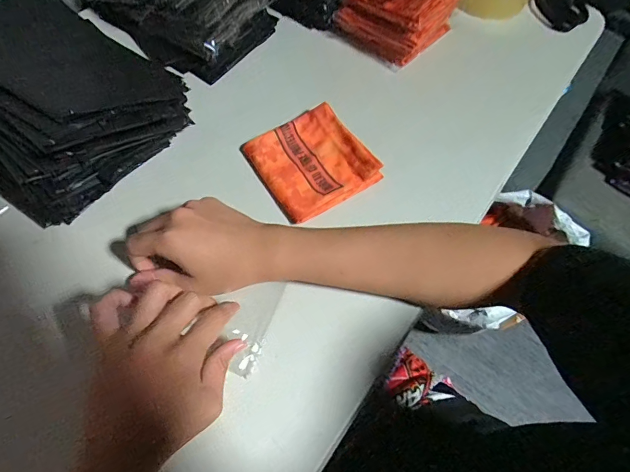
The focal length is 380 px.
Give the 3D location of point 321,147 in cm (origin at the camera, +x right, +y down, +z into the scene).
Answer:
(0.5, -10.5, 45.7)

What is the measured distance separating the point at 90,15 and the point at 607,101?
54.67 inches

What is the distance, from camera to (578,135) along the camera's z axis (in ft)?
3.704

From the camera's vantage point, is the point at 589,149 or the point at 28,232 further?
the point at 589,149

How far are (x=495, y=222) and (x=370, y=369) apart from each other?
679mm

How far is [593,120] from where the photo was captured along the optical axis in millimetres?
1180

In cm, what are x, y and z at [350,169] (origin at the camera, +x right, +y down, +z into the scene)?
(3.8, -7.5, 44.0)

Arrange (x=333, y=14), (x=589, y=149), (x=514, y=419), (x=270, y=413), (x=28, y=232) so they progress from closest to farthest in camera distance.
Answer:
(x=270, y=413) < (x=28, y=232) < (x=333, y=14) < (x=514, y=419) < (x=589, y=149)

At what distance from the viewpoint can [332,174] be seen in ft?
1.446

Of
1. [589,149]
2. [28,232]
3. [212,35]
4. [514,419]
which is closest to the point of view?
[28,232]

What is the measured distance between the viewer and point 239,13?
0.478 metres

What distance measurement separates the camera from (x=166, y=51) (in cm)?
48.7

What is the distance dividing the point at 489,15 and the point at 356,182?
43.7 centimetres

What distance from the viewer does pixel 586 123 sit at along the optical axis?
1.126 m

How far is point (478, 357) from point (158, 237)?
109.1 cm

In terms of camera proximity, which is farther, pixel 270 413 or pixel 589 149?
pixel 589 149

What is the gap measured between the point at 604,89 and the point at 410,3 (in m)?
1.043

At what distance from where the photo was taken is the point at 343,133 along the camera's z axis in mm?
456

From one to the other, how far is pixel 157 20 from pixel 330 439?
523mm

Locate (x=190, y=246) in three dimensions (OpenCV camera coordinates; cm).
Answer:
(-10.8, 0.9, 31.9)

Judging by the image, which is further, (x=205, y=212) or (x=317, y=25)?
(x=317, y=25)

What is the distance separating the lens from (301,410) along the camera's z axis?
1.105ft

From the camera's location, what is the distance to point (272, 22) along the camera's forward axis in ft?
1.817
